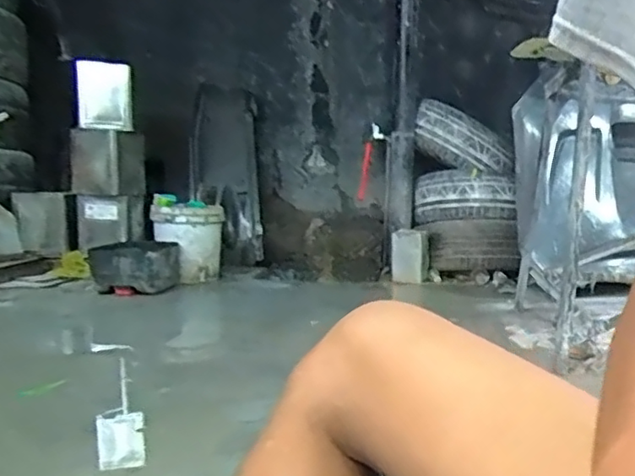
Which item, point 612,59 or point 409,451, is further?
point 409,451

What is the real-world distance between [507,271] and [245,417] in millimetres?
1727

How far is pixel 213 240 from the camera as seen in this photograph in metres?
2.77

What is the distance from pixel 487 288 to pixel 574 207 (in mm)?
1141

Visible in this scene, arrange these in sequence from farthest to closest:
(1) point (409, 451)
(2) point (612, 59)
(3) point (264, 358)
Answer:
(3) point (264, 358)
(1) point (409, 451)
(2) point (612, 59)

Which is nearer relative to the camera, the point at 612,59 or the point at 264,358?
the point at 612,59

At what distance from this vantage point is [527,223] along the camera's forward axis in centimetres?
239.9

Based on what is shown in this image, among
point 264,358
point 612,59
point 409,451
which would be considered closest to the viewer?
point 612,59

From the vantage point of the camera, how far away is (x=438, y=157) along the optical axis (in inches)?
113.88

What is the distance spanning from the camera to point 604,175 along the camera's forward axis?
2622mm

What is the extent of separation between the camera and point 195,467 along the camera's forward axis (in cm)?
104.9

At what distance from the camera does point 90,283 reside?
258.3cm

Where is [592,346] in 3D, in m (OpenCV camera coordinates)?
(0.782, 0.308, 1.561)

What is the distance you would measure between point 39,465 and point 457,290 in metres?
1.85

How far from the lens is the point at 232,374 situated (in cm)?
154.8

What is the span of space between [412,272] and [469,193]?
0.47 metres

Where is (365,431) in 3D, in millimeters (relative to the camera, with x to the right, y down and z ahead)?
(37, 137, 418)

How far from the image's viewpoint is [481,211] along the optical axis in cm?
278.7

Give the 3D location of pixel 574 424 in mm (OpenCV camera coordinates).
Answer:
(163, 118, 347)

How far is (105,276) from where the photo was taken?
7.944 feet

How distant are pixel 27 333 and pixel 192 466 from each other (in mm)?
1152

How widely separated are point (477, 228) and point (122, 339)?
1.56m
